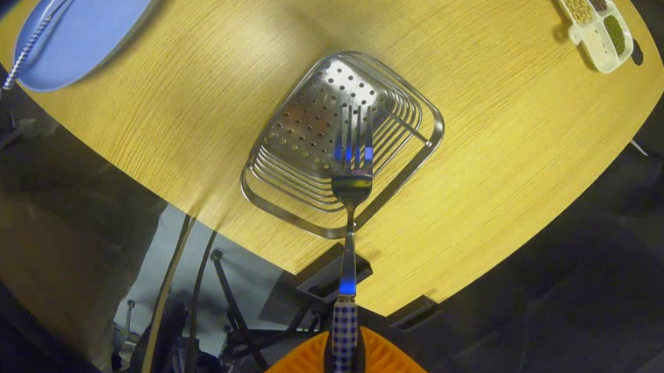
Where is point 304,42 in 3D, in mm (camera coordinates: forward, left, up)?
(194, 22, 127)

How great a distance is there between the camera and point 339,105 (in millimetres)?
216

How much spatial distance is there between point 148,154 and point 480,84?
300 mm

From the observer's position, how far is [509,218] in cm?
29.9

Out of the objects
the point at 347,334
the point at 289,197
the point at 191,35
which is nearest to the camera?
the point at 347,334

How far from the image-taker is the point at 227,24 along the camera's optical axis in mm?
178

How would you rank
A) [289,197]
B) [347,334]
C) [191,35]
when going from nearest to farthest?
[347,334] < [191,35] < [289,197]

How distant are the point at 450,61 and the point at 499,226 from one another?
225 mm

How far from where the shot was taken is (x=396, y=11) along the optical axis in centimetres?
18.5

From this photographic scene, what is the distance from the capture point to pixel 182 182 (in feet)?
0.769

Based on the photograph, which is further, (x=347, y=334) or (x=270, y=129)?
(x=270, y=129)

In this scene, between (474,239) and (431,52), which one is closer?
(431,52)

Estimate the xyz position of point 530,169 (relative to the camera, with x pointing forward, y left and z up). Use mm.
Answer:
(268, -221, 30)

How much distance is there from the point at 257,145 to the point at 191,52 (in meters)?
0.108

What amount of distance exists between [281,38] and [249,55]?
28 mm

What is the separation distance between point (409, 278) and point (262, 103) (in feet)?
0.900

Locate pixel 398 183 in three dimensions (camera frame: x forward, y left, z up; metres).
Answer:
(0.253, -0.059, 0.004)

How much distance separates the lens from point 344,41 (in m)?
0.196

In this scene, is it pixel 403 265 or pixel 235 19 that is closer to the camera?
pixel 235 19

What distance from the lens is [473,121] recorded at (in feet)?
0.776

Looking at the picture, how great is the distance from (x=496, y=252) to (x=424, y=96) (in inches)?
10.06

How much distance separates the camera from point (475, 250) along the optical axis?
12.51 inches

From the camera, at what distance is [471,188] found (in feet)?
0.891
